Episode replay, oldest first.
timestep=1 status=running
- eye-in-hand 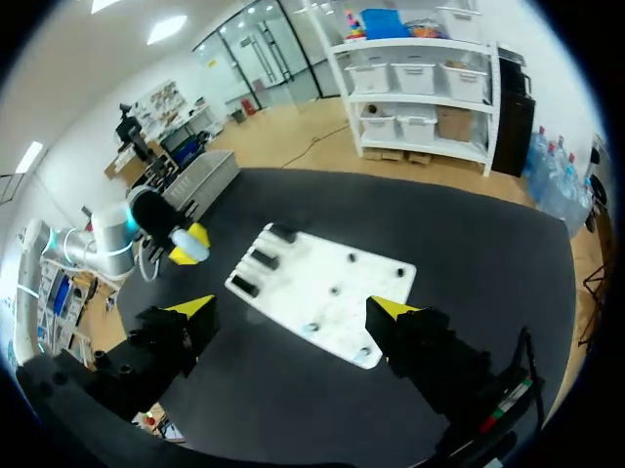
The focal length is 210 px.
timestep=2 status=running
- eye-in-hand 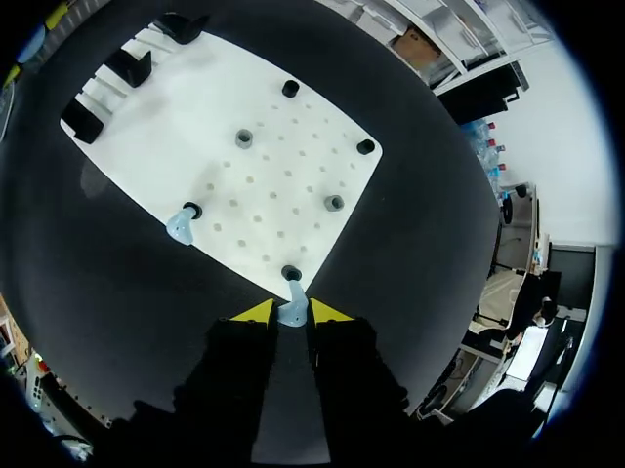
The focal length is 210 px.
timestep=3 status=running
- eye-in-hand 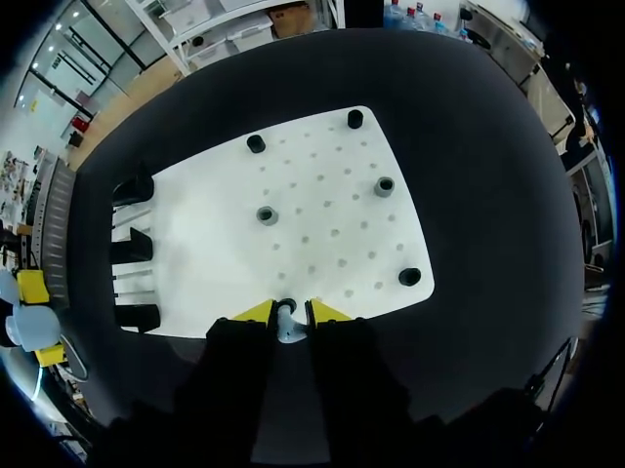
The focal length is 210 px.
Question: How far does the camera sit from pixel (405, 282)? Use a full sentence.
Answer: Pixel (405, 282) sits 114 millimeters from the camera.

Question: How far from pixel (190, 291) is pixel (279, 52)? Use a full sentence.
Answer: Pixel (190, 291) lies at a distance from pixel (279, 52) of about 287 millimeters.

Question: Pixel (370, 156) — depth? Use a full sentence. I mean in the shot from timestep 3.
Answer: Pixel (370, 156) is at a depth of 140 millimeters.

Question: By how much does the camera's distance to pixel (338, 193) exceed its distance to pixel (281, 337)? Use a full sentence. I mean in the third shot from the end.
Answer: The front-to-back separation from pixel (281, 337) back to pixel (338, 193) is 144 millimeters.

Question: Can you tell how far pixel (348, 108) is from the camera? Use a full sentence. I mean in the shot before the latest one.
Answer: The range from the camera to pixel (348, 108) is 169 millimeters.

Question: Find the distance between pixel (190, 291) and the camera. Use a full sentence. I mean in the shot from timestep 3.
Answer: The distance from the camera to pixel (190, 291) is 139 millimeters.

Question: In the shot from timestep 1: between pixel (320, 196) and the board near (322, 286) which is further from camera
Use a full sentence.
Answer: From the camera's viewpoint, the farther of pixel (320, 196) and the board near (322, 286) is pixel (320, 196).

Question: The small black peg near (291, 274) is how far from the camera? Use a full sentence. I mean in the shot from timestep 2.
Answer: The small black peg near (291, 274) is at a depth of 144 millimeters.

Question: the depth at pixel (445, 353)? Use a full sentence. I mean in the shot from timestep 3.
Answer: The camera sees pixel (445, 353) at a depth of 106 millimeters.

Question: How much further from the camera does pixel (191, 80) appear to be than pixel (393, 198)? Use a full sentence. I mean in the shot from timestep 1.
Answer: The additional distance from the camera to pixel (191, 80), beyond pixel (393, 198), is 2700 millimeters.

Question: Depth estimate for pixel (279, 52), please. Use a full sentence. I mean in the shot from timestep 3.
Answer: Seen from the camera, pixel (279, 52) lies at a depth of 194 millimeters.

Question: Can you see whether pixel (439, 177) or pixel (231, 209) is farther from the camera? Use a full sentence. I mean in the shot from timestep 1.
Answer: Of pixel (439, 177) and pixel (231, 209), the camera is farther from pixel (439, 177).

